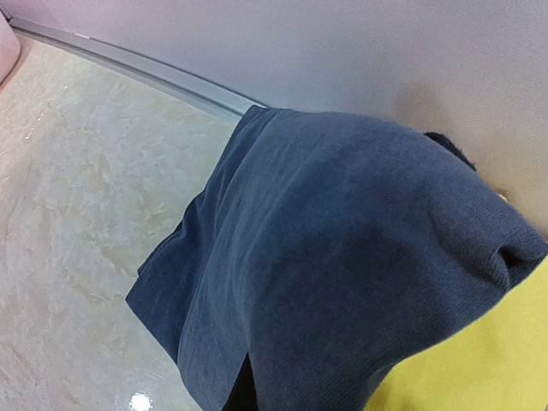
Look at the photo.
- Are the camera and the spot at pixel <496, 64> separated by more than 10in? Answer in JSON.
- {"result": false}
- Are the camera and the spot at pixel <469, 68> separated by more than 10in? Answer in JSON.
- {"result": false}
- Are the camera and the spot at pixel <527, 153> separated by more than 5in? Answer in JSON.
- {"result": true}
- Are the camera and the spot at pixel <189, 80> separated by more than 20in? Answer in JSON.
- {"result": false}
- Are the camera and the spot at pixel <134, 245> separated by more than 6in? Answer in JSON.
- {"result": true}
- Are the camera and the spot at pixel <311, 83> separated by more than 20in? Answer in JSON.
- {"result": false}
